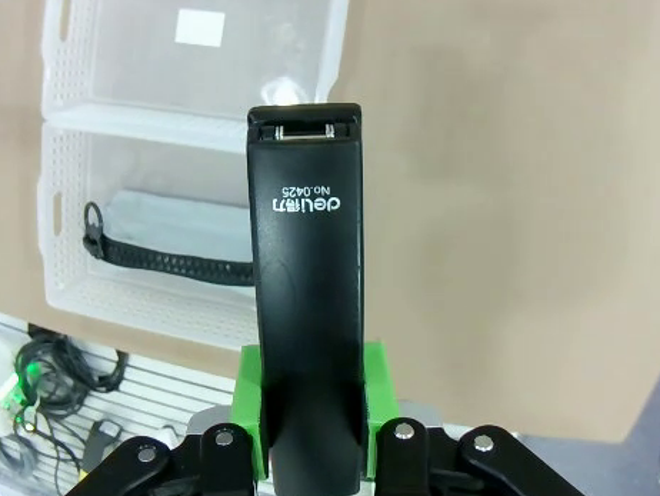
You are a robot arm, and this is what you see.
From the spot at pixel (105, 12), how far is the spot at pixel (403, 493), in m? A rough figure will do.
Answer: 0.56
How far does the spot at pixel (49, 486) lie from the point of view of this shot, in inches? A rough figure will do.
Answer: 36
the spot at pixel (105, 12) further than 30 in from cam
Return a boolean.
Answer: false
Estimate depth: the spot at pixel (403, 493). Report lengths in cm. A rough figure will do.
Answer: 9
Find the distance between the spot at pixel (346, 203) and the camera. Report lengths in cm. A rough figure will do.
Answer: 11
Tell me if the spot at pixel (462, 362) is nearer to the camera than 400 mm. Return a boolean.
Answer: false
